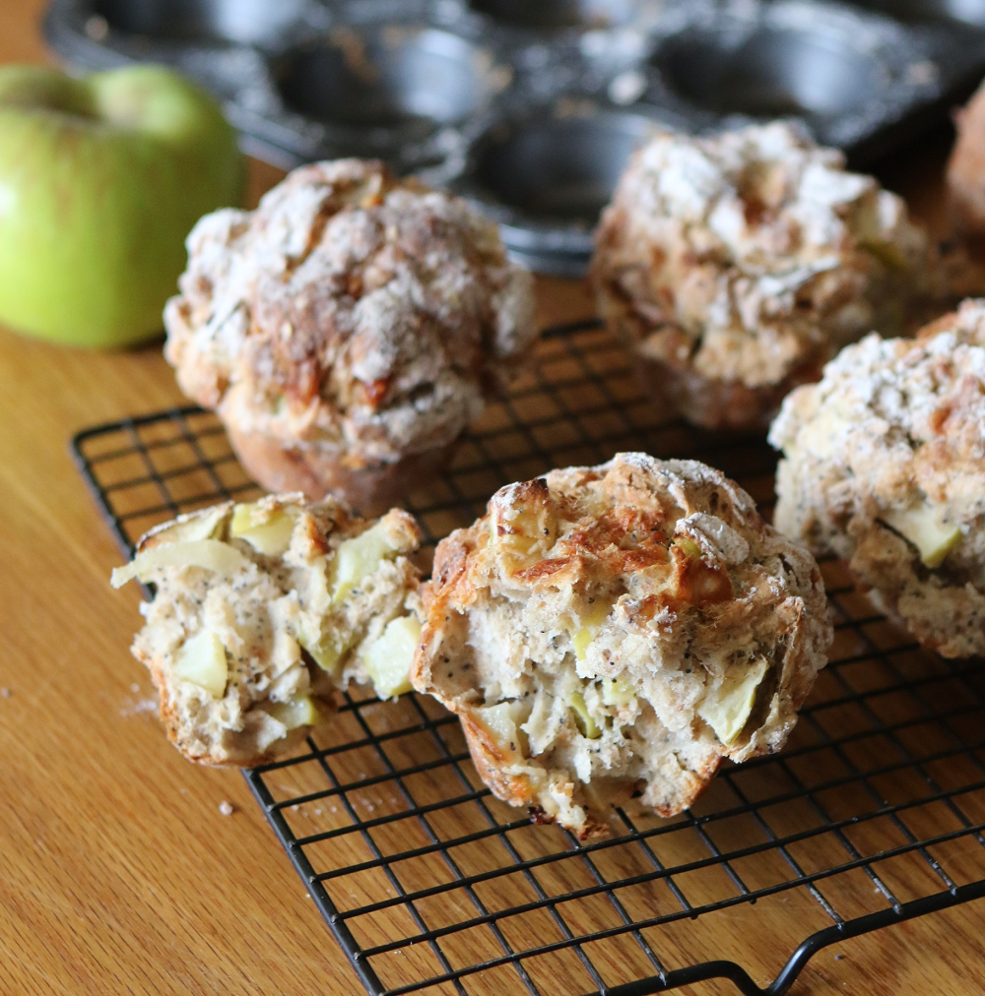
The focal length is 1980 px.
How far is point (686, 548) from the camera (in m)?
0.38
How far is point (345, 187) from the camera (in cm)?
47.8
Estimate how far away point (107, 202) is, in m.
0.54
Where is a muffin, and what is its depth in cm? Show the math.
Location: (621, 636)
Edges: (414, 686), (820, 591)
Apparent size = √((820 − 414)² + (686 − 591)²) = 417 px
Physical size ≈ 8.2 cm
Depth = focal length × physical size ÷ apparent size = 1980 × 8.2 ÷ 417 = 38.9 cm
